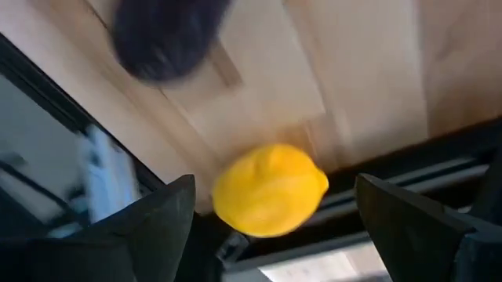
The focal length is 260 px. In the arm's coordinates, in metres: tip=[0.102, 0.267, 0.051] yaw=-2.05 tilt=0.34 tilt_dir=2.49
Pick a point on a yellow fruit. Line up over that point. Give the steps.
Yellow fruit: pixel (271, 190)
Where the gripper would land: (279, 109)
Error right in the image ~ -0.003 m
Error up in the image ~ -0.035 m
Image right, in the arm's axes = (cos(yaw), sin(yaw)) = (cos(-2.05), sin(-2.05)) = (-0.461, -0.887)
Image up, in the arm's axes = (-sin(yaw), cos(yaw)) = (0.887, -0.461)
Move = error right * image right + error up * image up = -0.003 * (-0.461, -0.887) + (-0.035) * (0.887, -0.461) = (-0.030, 0.019) m
New position = tip + move = (0.102, 0.267) + (-0.030, 0.019) = (0.072, 0.286) m
Distance to move = sqrt((-0.030)**2 + 0.019**2) = 0.036 m
Already lined up (within 0.02 m)? 0.036 >= 0.02, so no
